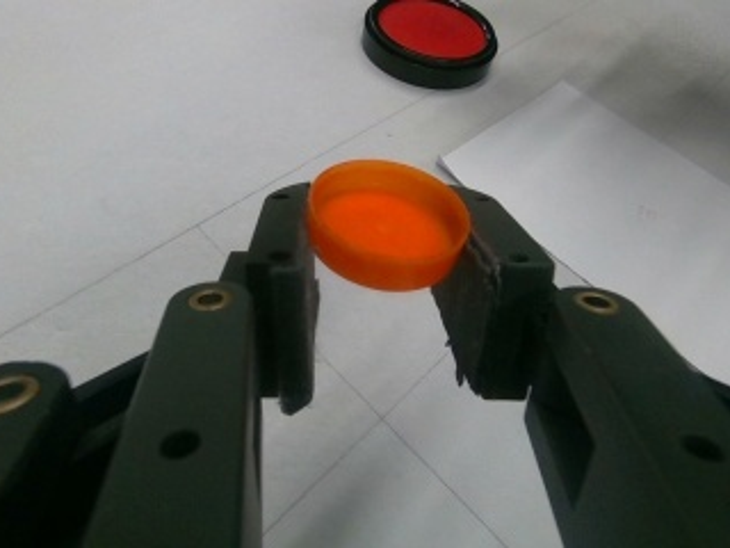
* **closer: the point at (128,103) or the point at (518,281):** the point at (518,281)
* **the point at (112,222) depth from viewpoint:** 0.168 m
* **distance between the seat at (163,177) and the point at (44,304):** not visible
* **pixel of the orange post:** no orange post in this image
